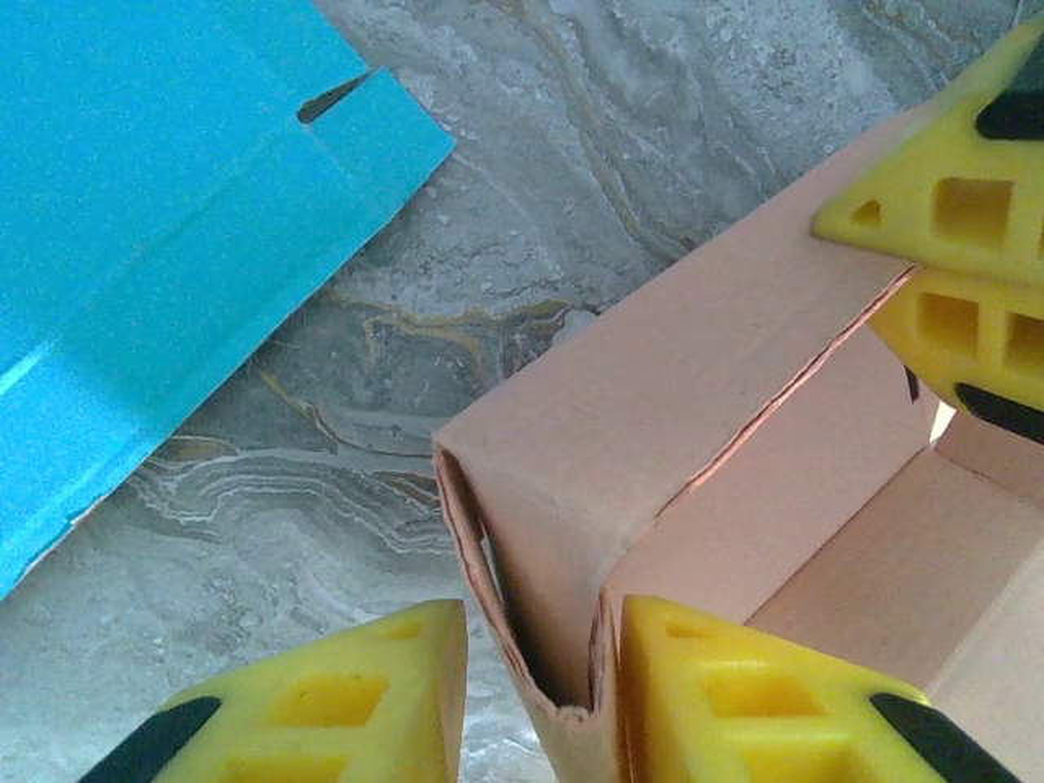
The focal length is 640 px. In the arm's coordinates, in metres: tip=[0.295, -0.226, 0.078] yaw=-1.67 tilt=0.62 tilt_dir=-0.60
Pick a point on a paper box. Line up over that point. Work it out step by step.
Paper box: at (720, 452)
Where the gripper would land: (538, 633)
Gap right in the image: about 0.011 m
Gap up in the image: about 0.026 m
Image right, in the arm's axes = (cos(yaw), sin(yaw)) = (cos(-1.67), sin(-1.67)) = (-0.099, -0.995)
Image up, in the arm's axes = (-sin(yaw), cos(yaw)) = (0.995, -0.099)
Move = gap right * image right + gap up * image up = 0.011 * (-0.099, -0.995) + 0.026 * (0.995, -0.099) = (0.025, -0.014) m
New position = tip + move = (0.295, -0.226) + (0.025, -0.014) = (0.320, -0.240) m
Length of the move = sqrt(0.025^2 + (-0.014)^2) = 0.029 m
Lined up before the move (within 0.02 m)? 0.029 >= 0.02, so no
